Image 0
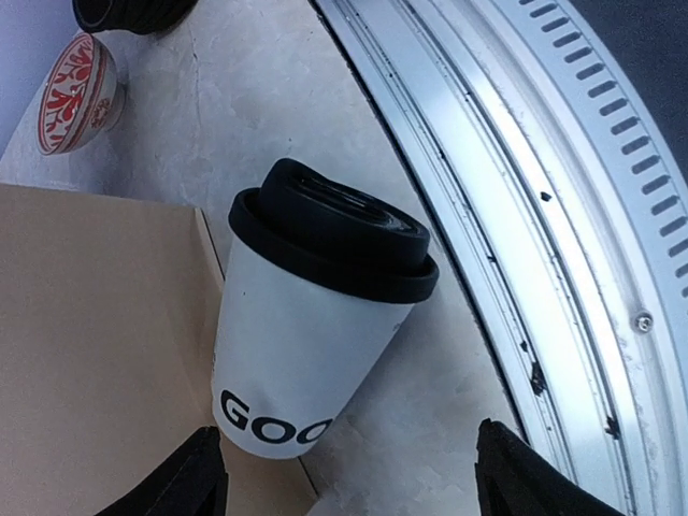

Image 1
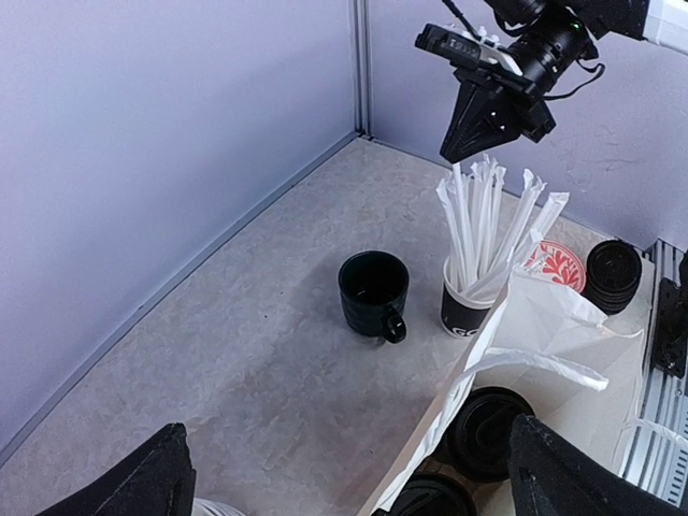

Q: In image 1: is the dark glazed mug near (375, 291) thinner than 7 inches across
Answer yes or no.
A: yes
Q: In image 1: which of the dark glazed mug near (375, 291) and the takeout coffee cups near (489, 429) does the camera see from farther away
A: The dark glazed mug is further away.
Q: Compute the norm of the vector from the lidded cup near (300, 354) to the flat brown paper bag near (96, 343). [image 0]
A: Best guess: 4 inches.
